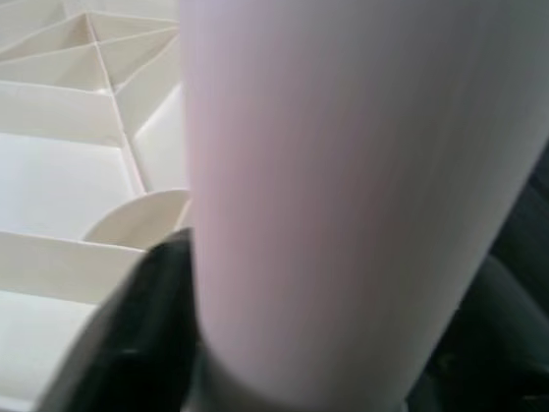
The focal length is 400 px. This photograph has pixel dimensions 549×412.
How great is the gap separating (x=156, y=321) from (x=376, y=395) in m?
0.034

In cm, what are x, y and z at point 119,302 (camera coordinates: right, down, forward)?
(-2.4, 1.5, 6.1)

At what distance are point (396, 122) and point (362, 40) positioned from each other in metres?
0.011

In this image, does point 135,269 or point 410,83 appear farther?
point 135,269

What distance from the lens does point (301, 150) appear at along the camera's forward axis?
5.0 cm

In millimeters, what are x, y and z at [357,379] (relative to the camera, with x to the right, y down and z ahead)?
(12, 24, 56)

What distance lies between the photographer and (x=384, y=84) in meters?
0.045

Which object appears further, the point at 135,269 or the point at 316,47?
the point at 135,269

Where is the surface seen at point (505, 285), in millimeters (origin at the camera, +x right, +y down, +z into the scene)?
(36, 13, 63)

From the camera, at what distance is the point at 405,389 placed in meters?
0.062

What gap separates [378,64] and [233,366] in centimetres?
4.6

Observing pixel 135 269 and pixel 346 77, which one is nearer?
pixel 346 77

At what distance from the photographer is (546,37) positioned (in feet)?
0.143

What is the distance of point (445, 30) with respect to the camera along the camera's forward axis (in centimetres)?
4.2

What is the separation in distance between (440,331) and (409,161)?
0.028 meters

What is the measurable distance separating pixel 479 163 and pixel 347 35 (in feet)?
0.081

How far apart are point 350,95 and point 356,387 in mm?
40

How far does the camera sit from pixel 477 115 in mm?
47

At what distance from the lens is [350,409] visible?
59mm

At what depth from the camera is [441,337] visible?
0.062m

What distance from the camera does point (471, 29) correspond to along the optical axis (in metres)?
0.042
